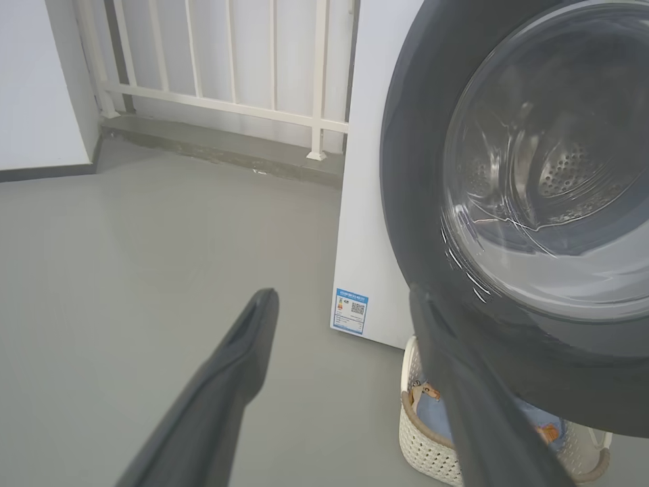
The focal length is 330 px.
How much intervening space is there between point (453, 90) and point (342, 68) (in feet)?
2.92

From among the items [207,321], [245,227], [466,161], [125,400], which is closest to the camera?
[466,161]

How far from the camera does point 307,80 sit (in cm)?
125.2

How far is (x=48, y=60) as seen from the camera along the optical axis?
3.581ft

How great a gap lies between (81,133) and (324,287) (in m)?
1.09

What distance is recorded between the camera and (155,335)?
2.345 feet

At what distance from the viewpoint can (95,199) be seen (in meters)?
1.21

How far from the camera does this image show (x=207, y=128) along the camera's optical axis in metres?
1.62

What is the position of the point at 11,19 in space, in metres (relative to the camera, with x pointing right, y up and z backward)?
(-0.952, 0.680, -1.007)

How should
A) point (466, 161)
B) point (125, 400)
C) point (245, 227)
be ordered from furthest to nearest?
point (245, 227) → point (125, 400) → point (466, 161)

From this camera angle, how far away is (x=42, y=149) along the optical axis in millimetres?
1228

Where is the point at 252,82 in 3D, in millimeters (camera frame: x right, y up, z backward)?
(-285, 638, -1336)

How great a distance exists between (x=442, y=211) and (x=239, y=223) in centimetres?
77.0

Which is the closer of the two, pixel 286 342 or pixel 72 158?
pixel 286 342

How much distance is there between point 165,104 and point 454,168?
1.59m

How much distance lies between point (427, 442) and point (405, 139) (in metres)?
0.41

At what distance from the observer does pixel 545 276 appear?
0.51 metres

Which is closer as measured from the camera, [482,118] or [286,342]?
[482,118]

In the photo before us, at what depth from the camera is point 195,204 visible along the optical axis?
3.966 ft

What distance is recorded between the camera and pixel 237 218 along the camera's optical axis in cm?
114.0

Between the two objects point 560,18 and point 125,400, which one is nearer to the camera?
point 560,18

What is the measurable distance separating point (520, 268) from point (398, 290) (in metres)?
0.20

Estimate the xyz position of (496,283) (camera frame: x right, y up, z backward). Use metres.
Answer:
(0.281, -0.065, -0.531)
